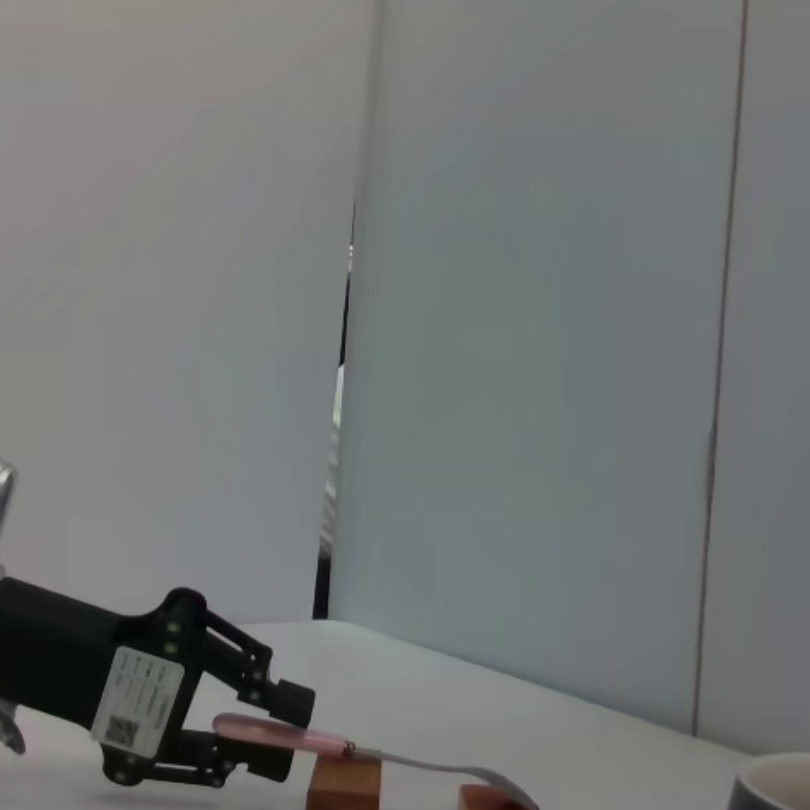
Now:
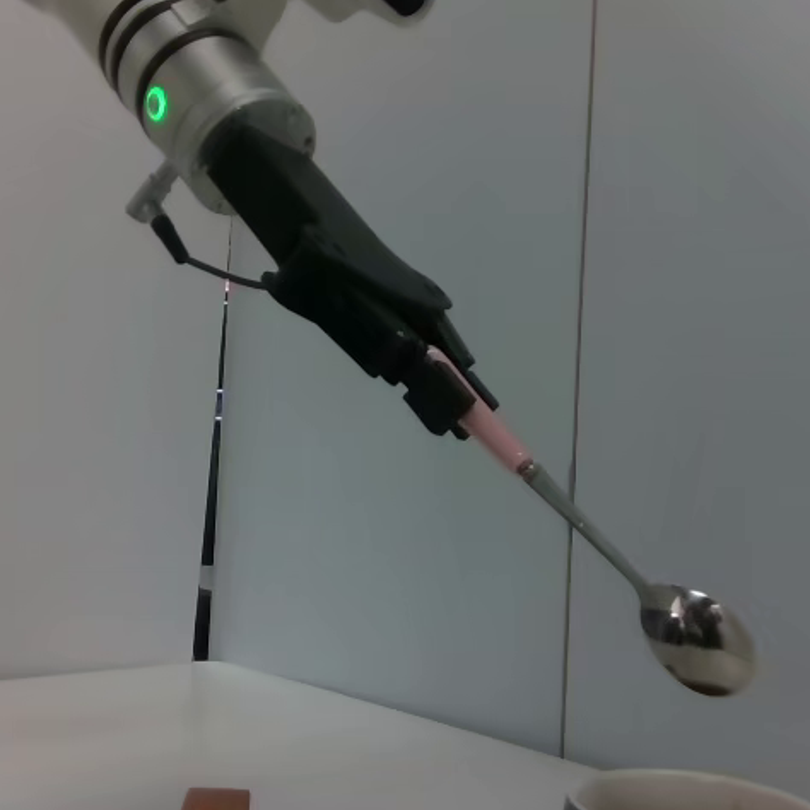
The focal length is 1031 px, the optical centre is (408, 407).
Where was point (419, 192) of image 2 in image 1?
[556, 147]
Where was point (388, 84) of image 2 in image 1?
[527, 34]
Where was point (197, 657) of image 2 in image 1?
[317, 615]
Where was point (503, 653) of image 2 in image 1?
[634, 627]
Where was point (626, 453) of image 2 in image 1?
[776, 422]
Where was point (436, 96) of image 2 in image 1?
[578, 46]
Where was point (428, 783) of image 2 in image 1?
[558, 755]
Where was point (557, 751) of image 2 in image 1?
[690, 729]
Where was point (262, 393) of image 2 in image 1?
[387, 355]
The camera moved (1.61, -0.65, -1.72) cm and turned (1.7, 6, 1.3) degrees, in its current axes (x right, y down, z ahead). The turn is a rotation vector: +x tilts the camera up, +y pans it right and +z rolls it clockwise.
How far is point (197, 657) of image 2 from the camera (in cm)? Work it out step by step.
In image 1: (317, 615)
Lens distortion: small
With the camera's turn undone = (317, 615) rotated by (-1.7, -6, -1.3) degrees = (211, 654)
Disparity in x = 211 − 197 = 14 px
Pixels from centre = 211 − 408 = -197 px
Depth = (focal length × move right − pixels from centre × move ahead) / disparity = (1031 × 1.61 − (-197) × (-1.72)) / 14 = (1659.91 − 338.84) / 14 = 1321.07 / 14 = 94.4 cm
